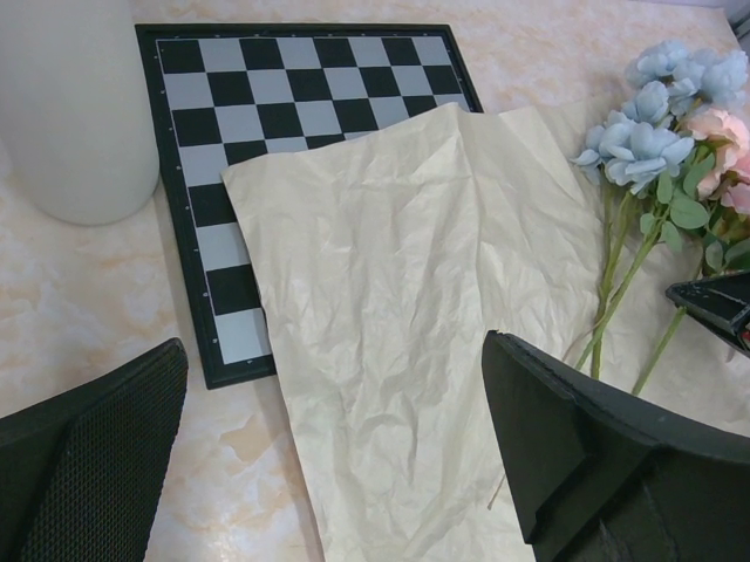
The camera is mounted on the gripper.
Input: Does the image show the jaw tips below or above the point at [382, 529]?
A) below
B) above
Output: B
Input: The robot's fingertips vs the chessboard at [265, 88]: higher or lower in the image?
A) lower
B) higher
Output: A
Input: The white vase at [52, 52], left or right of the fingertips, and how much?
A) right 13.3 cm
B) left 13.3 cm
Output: B
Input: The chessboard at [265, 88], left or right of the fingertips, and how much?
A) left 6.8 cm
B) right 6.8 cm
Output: A
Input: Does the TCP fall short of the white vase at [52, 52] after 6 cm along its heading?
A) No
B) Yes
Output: B
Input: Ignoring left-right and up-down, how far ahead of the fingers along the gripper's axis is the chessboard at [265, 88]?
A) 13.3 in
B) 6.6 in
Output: A
